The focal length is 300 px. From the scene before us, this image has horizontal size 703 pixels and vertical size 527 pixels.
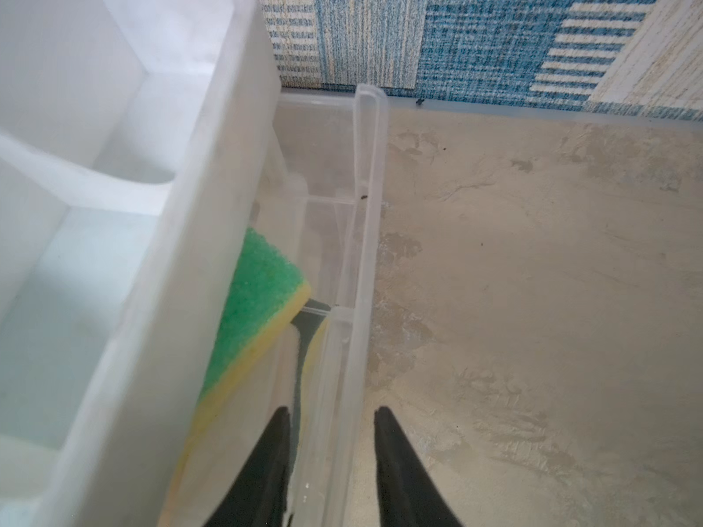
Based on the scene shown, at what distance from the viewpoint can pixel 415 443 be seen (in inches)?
9.62

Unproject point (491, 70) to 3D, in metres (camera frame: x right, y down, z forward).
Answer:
(0.172, -0.223, 0.377)

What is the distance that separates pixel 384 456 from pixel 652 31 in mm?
466

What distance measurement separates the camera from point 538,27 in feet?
1.086

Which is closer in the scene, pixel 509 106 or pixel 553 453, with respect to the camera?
pixel 553 453

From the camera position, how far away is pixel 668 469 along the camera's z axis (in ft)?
0.770

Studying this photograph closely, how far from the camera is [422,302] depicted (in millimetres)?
289

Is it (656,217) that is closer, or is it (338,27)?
(656,217)

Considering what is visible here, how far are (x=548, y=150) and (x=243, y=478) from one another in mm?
411

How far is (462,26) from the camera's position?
343mm

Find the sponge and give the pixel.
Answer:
[254,311]

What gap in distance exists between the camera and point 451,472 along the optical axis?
237mm

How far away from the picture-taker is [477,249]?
12.09 inches

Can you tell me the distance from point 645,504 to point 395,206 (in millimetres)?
293

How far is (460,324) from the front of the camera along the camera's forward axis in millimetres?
279

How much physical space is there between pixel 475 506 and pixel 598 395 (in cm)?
13.1

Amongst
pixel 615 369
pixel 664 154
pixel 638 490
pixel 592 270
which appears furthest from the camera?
pixel 664 154

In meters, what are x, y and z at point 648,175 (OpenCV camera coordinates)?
(0.313, -0.086, 0.332)
